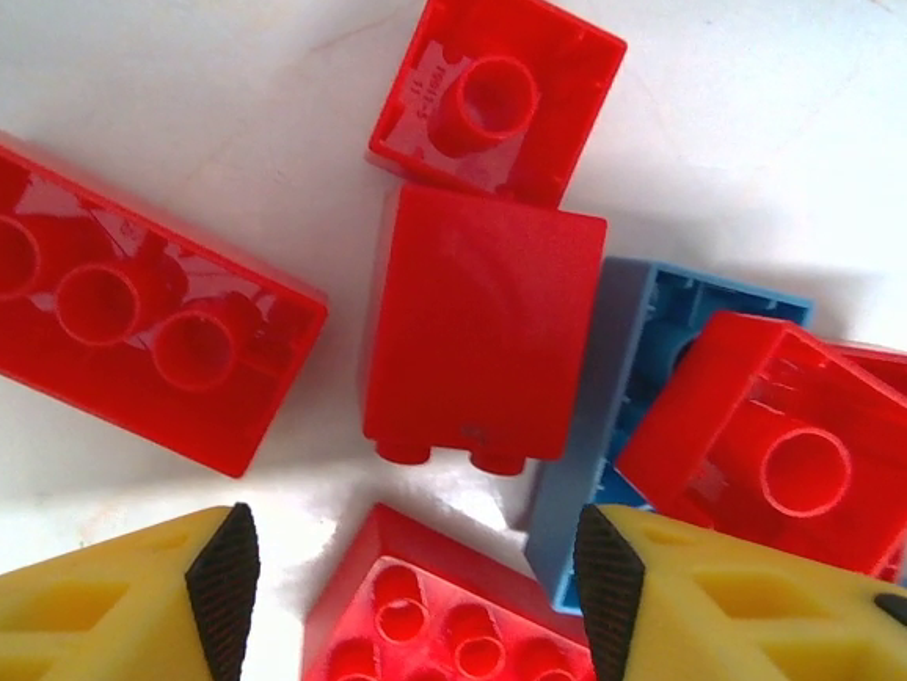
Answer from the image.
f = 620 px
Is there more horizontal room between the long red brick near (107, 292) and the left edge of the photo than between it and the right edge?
no
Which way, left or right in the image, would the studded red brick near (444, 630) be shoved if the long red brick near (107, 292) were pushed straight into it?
right
